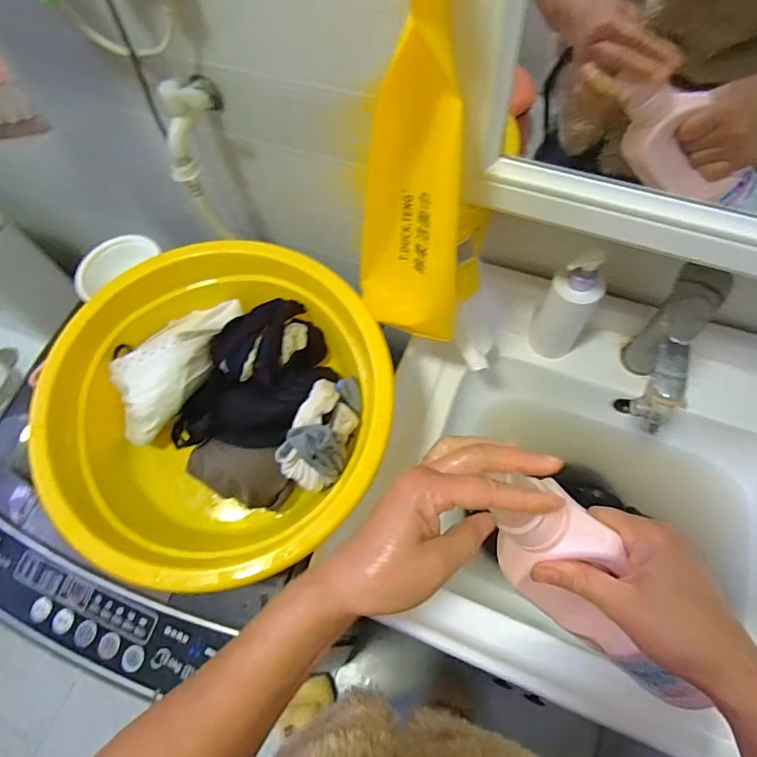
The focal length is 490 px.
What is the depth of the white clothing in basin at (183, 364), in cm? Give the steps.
Opposite edges: (238, 300), (128, 442)
Physical size ≈ 20.5 cm
Apparent size = √((238 - 128)² + (442 - 300)²) = 180 px
Depth = focal length × physical size / apparent size = 490 × 20.5 / 180 = 55.8 cm
